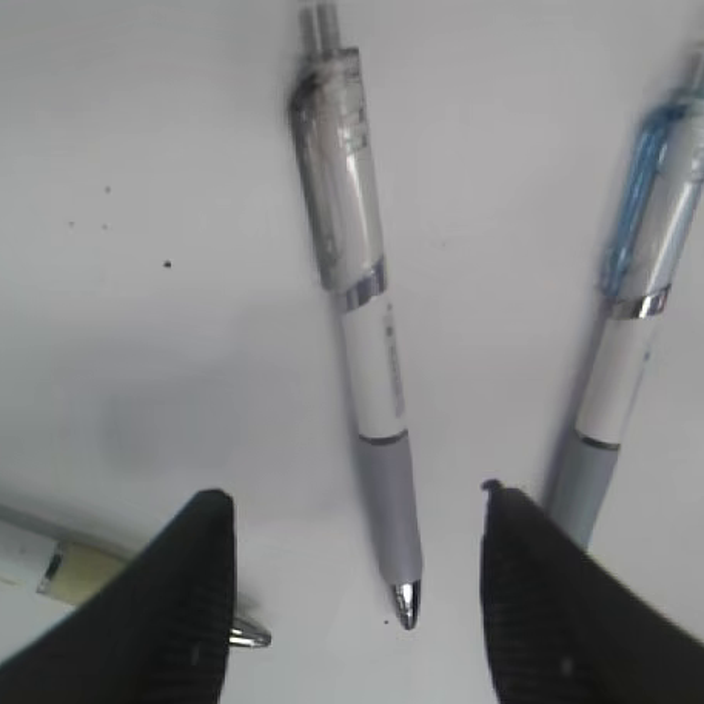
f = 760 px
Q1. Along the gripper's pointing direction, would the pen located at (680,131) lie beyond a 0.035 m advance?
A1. yep

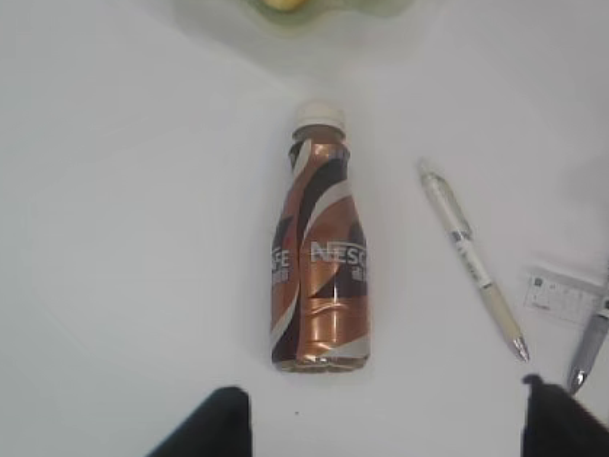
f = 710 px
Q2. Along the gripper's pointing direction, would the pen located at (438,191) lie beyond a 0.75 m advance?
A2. nope

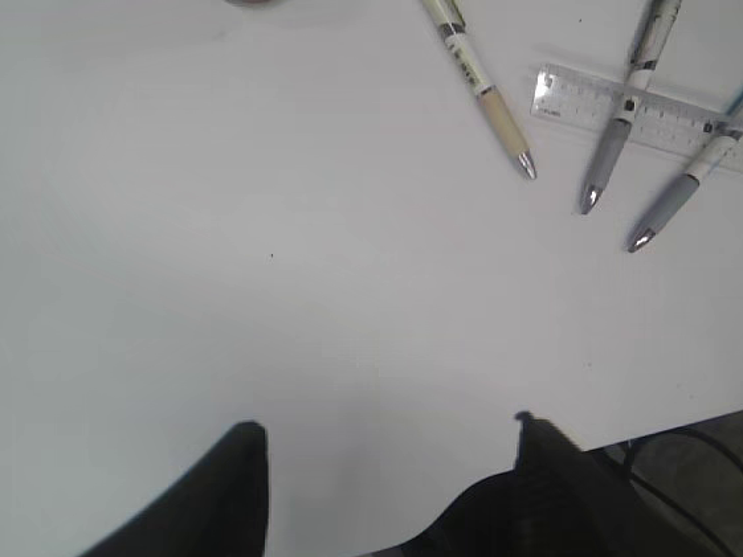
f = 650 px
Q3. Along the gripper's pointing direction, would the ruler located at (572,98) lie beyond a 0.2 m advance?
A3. yep

